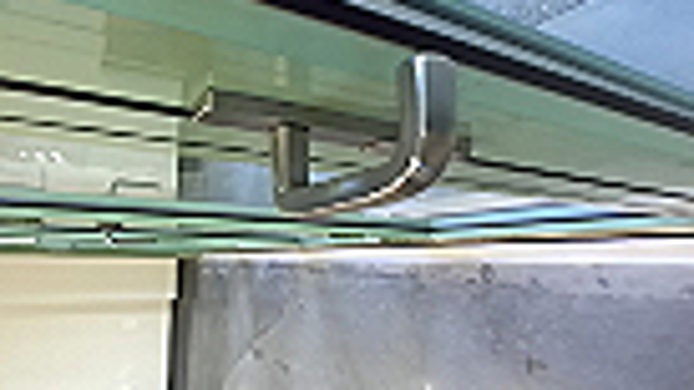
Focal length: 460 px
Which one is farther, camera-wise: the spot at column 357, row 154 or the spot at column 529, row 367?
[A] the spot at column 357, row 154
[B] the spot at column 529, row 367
[B]
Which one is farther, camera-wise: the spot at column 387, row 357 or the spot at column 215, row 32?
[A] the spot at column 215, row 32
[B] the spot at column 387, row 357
[B]
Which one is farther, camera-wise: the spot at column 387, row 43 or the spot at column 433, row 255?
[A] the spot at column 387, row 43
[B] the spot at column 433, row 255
[B]
